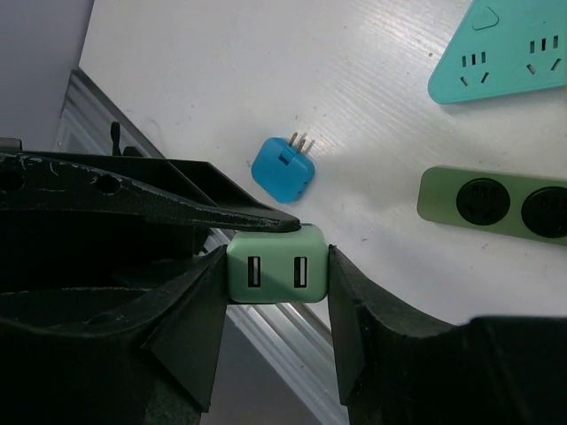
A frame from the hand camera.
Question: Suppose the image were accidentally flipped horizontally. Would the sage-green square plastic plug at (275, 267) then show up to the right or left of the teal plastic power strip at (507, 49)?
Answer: right

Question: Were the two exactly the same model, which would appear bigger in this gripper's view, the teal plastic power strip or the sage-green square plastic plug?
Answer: the sage-green square plastic plug

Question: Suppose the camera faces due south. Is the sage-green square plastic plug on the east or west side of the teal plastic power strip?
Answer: east

